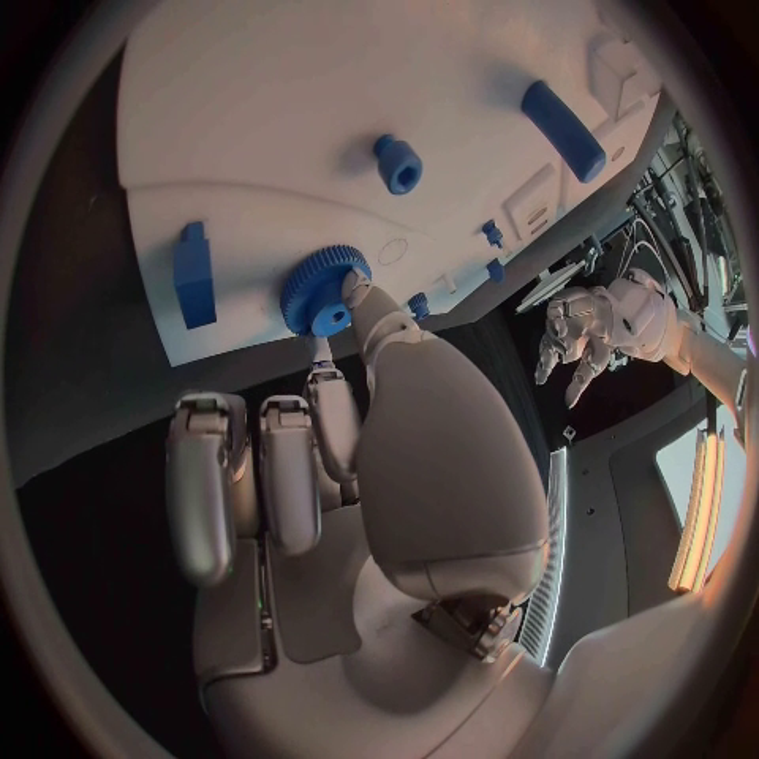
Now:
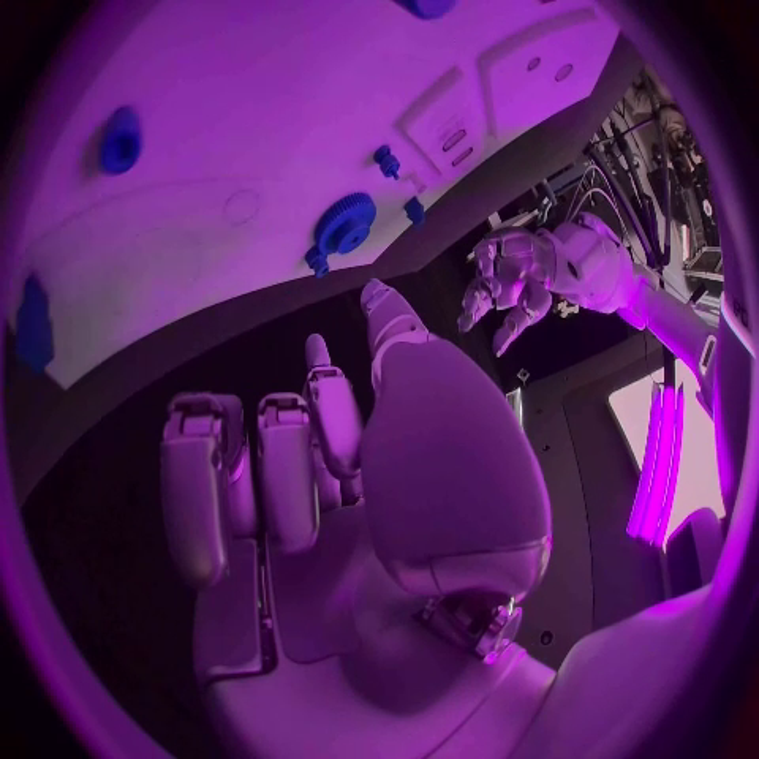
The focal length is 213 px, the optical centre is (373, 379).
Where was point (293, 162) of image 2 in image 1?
[436, 224]
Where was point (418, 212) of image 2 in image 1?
[499, 272]
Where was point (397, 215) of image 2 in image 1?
[478, 273]
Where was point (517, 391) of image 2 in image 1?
[563, 450]
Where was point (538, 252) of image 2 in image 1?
[597, 310]
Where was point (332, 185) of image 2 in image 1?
[450, 246]
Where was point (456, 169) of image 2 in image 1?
[532, 237]
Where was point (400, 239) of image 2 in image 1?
[474, 293]
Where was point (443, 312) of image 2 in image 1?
[493, 365]
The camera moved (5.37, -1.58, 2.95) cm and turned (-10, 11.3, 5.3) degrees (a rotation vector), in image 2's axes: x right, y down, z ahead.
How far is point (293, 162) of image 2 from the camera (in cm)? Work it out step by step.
Match in image 1: (436, 224)
Lens distortion: too large to triangulate
Estimated depth ~ 8.9 cm
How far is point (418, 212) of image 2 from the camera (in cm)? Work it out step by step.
Match in image 1: (499, 272)
Lens distortion: too large to triangulate
Estimated depth ~ 20.7 cm
